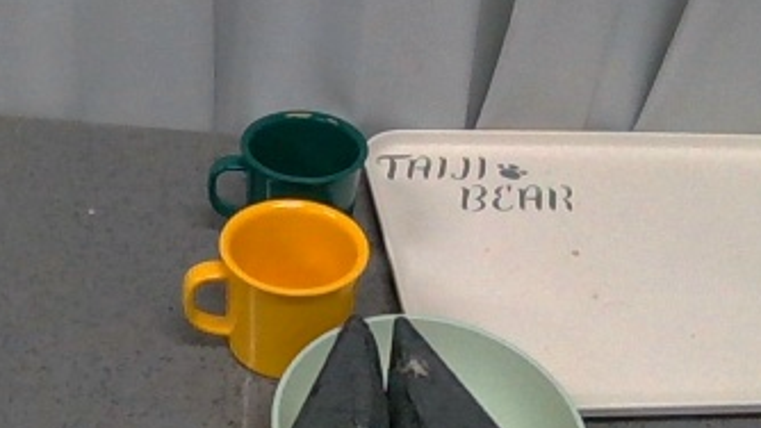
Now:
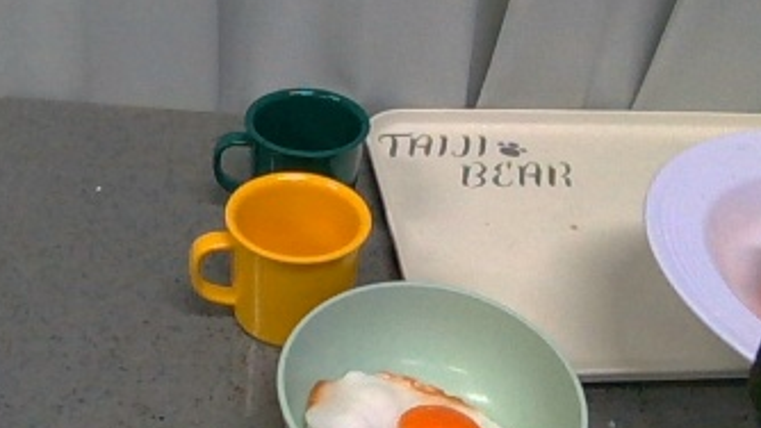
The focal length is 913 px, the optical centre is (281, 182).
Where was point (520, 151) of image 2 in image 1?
[521, 173]
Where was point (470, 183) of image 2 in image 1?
[470, 207]
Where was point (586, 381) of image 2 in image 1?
[588, 415]
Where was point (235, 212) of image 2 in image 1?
[230, 242]
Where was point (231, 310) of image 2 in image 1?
[225, 341]
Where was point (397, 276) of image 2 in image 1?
[395, 305]
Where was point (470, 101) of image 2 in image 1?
[470, 122]
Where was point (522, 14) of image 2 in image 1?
[523, 35]
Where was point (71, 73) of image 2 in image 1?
[65, 92]
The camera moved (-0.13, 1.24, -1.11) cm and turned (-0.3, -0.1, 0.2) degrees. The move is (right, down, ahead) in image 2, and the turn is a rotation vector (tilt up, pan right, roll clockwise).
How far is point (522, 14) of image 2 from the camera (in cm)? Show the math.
Match in image 1: (523, 35)
Lens distortion: small
Corrected for the turn = (523, 35) rotated by (0.3, 0.1, -0.2) degrees = (524, 29)
Parallax in y = 29 - 14 = 15 px
Pixels from centre = 29 - 182 = -153 px
Depth = (focal length * move down - pixels from centre * move ahead) / parallax = (913 * 1.24 - (-153) * (-1.11)) / 15 = (1132.12 - 169.83) / 15 = 962.29 / 15 = 64.2 cm
